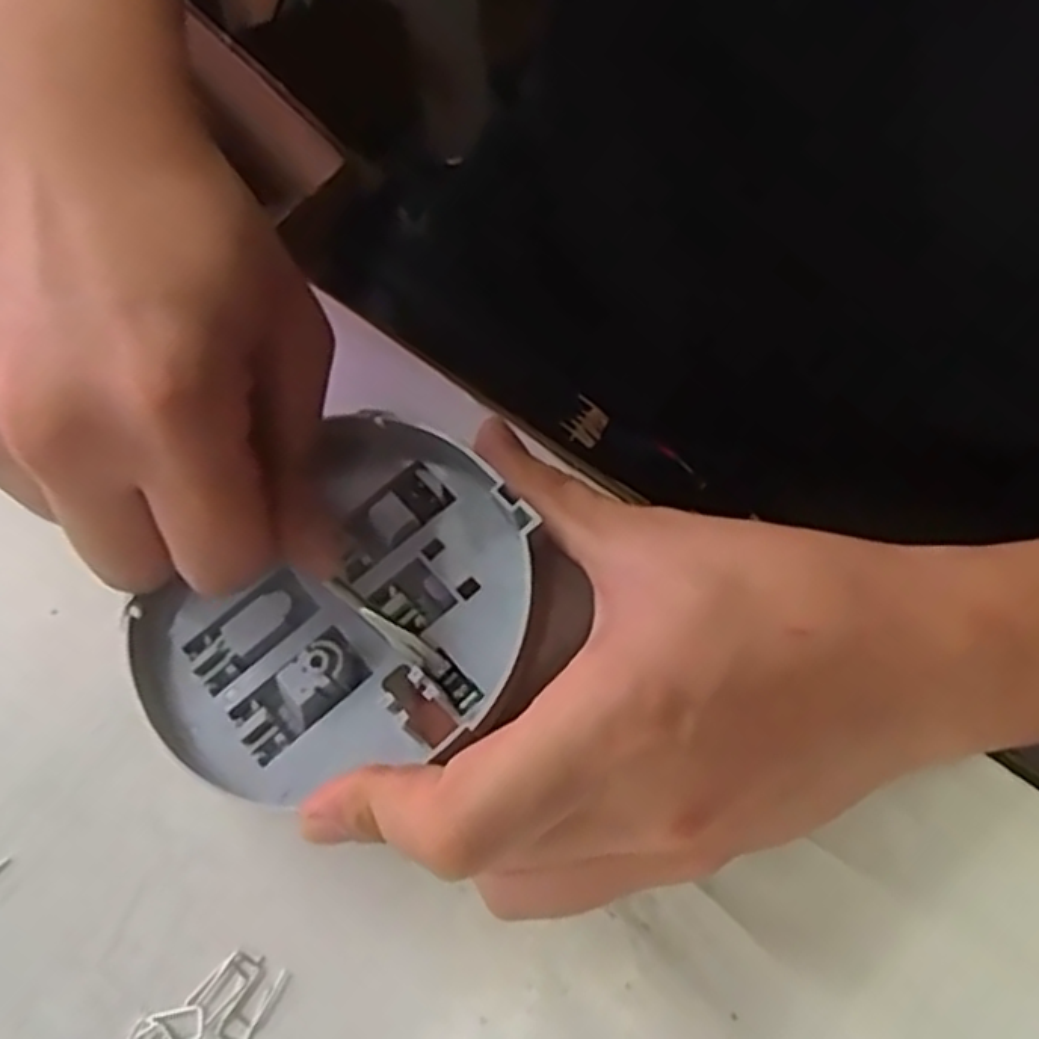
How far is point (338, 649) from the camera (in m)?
0.234
